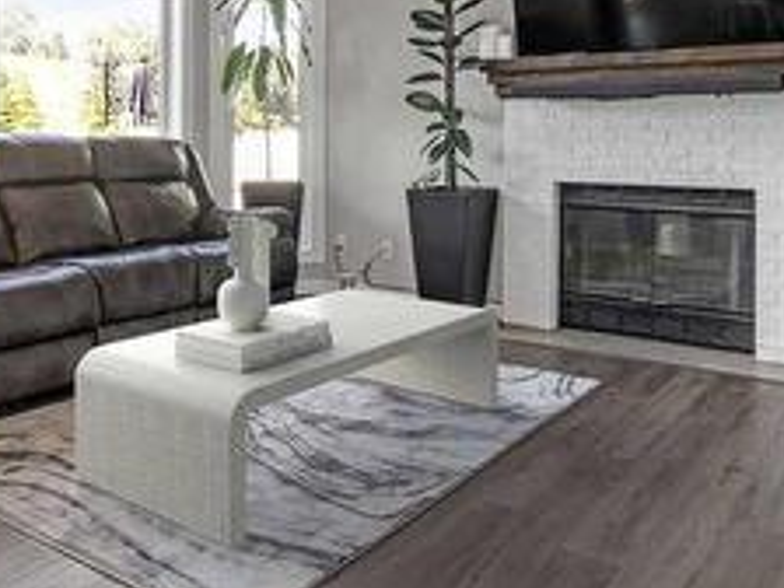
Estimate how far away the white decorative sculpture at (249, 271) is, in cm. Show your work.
Edges: (250, 209), (241, 333)
Physical size ≈ 34.9 cm
Size in the image = √((250 - 241)² + (333 - 209)²) = 124 px
Focal length ≈ 880 px
Distance = focal length · physical size / size in the image = 880 · 34.9 / 124 = 247.7 cm
